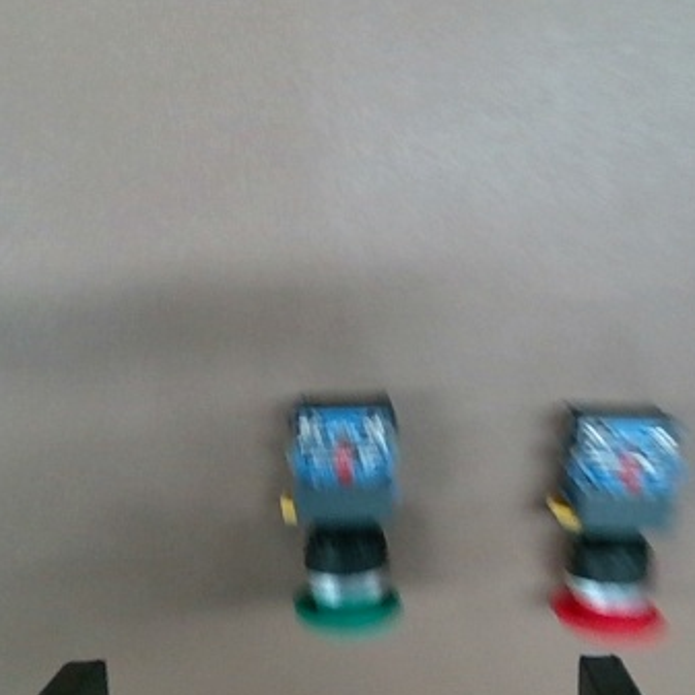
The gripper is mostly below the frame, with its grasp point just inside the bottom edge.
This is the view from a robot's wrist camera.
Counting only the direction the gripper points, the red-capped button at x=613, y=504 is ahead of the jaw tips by 0.096 m.
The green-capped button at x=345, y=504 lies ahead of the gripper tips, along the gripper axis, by 0.094 m.
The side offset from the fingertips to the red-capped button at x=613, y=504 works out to 0.082 m right.
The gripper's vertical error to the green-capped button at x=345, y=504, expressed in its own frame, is 0.009 m up.
